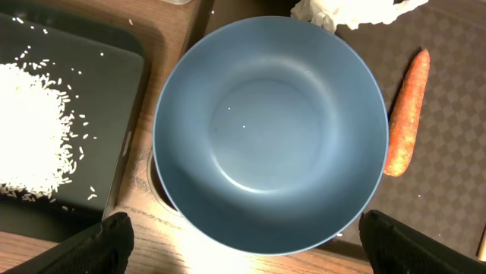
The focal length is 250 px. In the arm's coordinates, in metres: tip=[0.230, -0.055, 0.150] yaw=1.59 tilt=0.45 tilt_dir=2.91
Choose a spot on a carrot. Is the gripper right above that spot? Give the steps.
Carrot: pixel (405, 115)
Spot straight below the gripper: (226, 167)
Gap right in the picture ≈ 0.178 m
Gap up in the picture ≈ 0.053 m
Picture right, in the arm's axes = (cos(yaw), sin(yaw)) = (cos(1.59), sin(1.59)) = (-0.019, 1.000)
Picture up, in the arm's axes = (-sin(yaw), cos(yaw)) = (-1.000, -0.019)
Move = gap right * picture right + gap up * picture up = 0.178 * (-0.019, 1.000) + 0.053 * (-1.000, -0.019) = (-0.056, 0.177) m
Goal = tip + move = (0.230, -0.055) + (-0.056, 0.177) = (0.174, 0.122) m
Distance to move = sqrt((-0.056)^2 + 0.177^2) = 0.186 m
Lined up (within 0.02 m)? 0.186 >= 0.02, so no
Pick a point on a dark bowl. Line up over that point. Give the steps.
Dark bowl: pixel (270, 125)
Spot straight below the gripper: (226, 167)
Gap right in the picture ≈ 0.045 m
Gap up in the picture ≈ 0.042 m
Picture right, in the arm's axes = (cos(yaw), sin(yaw)) = (cos(1.59), sin(1.59)) = (-0.019, 1.000)
Picture up, in the arm's axes = (-sin(yaw), cos(yaw)) = (-1.000, -0.019)
Move = gap right * picture right + gap up * picture up = 0.045 * (-0.019, 1.000) + 0.042 * (-1.000, -0.019) = (-0.043, 0.044) m
Goal = tip + move = (0.230, -0.055) + (-0.043, 0.044) = (0.187, -0.011) m
Distance to move = sqrt((-0.043)^2 + 0.044^2) = 0.062 m
Lined up before the move (within 0.02 m)? 0.062 >= 0.02, so no
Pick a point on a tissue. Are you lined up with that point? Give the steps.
Tissue: pixel (328, 14)
Spot straight below the gripper: (226, 167)
Gap right in the picture ≈ 0.096 m
Gap up in the picture ≈ 0.149 m
Picture right, in the arm's axes = (cos(yaw), sin(yaw)) = (cos(1.59), sin(1.59)) = (-0.019, 1.000)
Picture up, in the arm's axes = (-sin(yaw), cos(yaw)) = (-1.000, -0.019)
Move = gap right * picture right + gap up * picture up = 0.096 * (-0.019, 1.000) + 0.149 * (-1.000, -0.019) = (-0.151, 0.093) m
Goal = tip + move = (0.230, -0.055) + (-0.151, 0.093) = (0.079, 0.038) m
Distance to move = sqrt((-0.151)^2 + 0.093^2) = 0.177 m
Lined up (within 0.02 m)? 0.177 >= 0.02, so no
